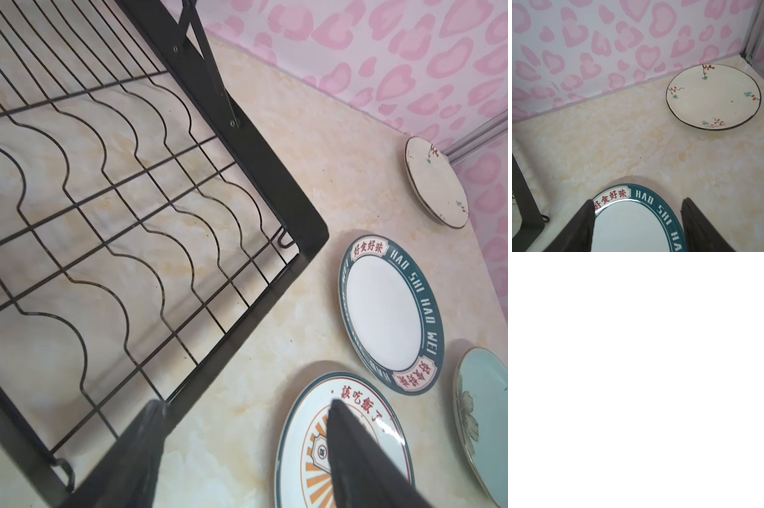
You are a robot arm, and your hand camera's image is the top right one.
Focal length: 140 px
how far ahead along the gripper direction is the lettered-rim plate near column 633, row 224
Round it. 0.09 m
